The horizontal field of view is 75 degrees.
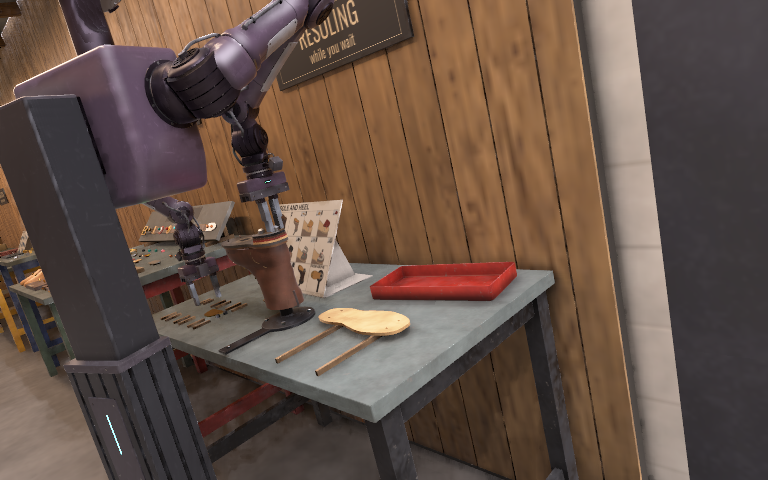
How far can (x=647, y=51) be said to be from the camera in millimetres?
1042

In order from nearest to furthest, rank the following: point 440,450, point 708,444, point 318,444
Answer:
point 708,444
point 440,450
point 318,444

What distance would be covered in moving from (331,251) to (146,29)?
170.7cm

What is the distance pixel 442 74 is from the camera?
134.6 cm

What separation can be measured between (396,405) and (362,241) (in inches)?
37.52

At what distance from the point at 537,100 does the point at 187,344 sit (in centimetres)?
111.7

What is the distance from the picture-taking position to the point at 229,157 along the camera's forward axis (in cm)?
226.6

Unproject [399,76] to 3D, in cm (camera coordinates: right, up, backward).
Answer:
(4.4, 46.9, -145.0)

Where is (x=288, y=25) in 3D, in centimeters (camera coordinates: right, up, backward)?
(-18.4, 41.3, -97.3)

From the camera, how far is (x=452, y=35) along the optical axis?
1.289 meters

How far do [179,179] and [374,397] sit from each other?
0.545m

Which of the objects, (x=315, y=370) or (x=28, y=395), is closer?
(x=315, y=370)

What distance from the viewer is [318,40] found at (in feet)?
5.305

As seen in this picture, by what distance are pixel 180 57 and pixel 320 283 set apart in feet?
2.681

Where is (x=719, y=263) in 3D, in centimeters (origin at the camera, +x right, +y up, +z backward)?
(71.2, -5.0, -107.1)

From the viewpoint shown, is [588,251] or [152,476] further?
[588,251]

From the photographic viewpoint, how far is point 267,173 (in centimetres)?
117.5

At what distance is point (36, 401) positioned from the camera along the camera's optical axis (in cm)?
339.0

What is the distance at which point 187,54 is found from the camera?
0.872 m

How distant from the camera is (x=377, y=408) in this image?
86.2cm

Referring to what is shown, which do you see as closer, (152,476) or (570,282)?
(152,476)

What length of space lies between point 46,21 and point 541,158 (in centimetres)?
366.2

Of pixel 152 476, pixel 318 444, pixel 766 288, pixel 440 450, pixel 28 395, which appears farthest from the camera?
pixel 28 395
